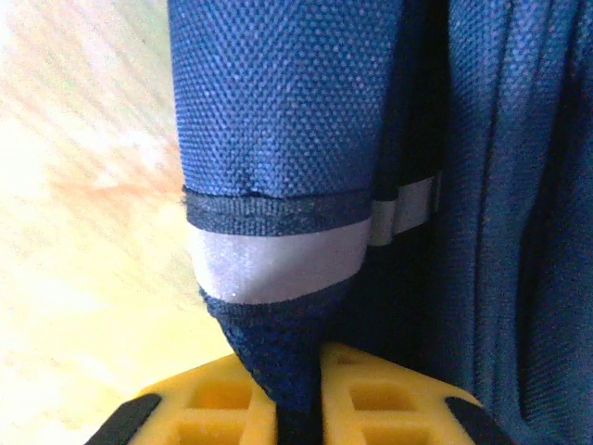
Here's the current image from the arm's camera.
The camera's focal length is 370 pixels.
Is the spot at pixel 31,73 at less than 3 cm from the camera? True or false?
False
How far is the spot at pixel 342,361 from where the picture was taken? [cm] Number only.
7.1
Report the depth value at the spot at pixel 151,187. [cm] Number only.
7.4
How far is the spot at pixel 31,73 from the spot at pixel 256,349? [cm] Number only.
5.8
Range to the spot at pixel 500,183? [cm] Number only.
7.0
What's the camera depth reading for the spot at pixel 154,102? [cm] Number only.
7.0
